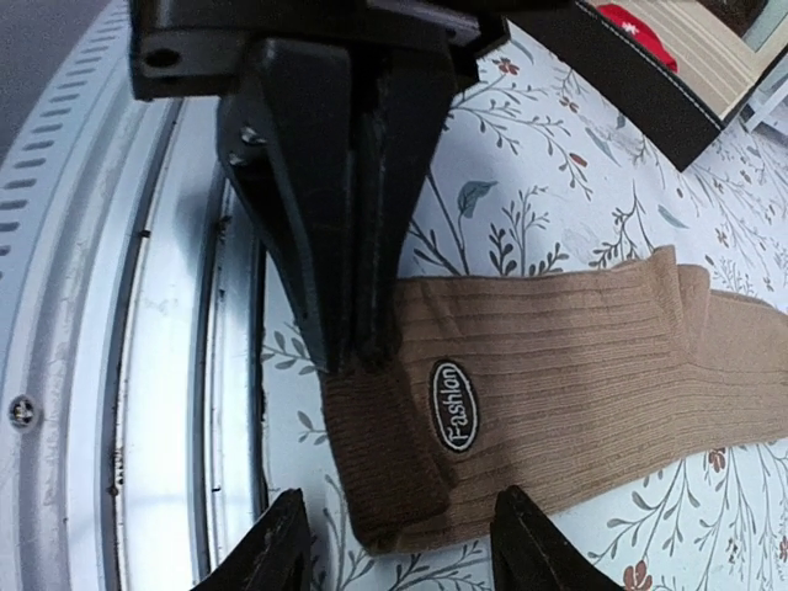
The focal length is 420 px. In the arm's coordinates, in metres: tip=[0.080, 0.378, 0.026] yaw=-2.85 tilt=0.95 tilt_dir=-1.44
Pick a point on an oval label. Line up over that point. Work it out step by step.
Oval label: pixel (452, 397)
Where the gripper would land: (401, 507)
Gap right in the picture ≈ 0.019 m
Gap up in the picture ≈ 0.032 m
Picture right, in the arm's axes = (cos(yaw), sin(yaw)) = (cos(-2.85), sin(-2.85)) = (-0.958, -0.287)
Picture up, in the arm's axes = (-sin(yaw), cos(yaw)) = (0.287, -0.958)
Move = gap right * picture right + gap up * picture up = 0.019 * (-0.958, -0.287) + 0.032 * (0.287, -0.958) = (-0.009, -0.036) m
New position = tip + move = (0.080, 0.378) + (-0.009, -0.036) = (0.071, 0.342) m
Distance to move = sqrt((-0.009)^2 + (-0.036)^2) = 0.037 m
Lined up to begin with (within 0.02 m)? 0.037 >= 0.02, so no
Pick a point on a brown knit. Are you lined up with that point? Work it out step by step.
Brown knit: pixel (624, 369)
Where the gripper would land: (401, 507)
Gap right in the picture ≈ 0.090 m
Gap up in the picture ≈ 0.041 m
Picture right, in the arm's axes = (cos(yaw), sin(yaw)) = (cos(-2.85), sin(-2.85)) = (-0.958, -0.287)
Picture up, in the arm's axes = (-sin(yaw), cos(yaw)) = (0.287, -0.958)
Move = gap right * picture right + gap up * picture up = 0.090 * (-0.958, -0.287) + 0.041 * (0.287, -0.958) = (-0.074, -0.065) m
New position = tip + move = (0.080, 0.378) + (-0.074, -0.065) = (0.006, 0.313) m
Distance to move = sqrt((-0.074)^2 + (-0.065)^2) = 0.098 m
Lined up (within 0.02 m)? 0.098 >= 0.02, so no
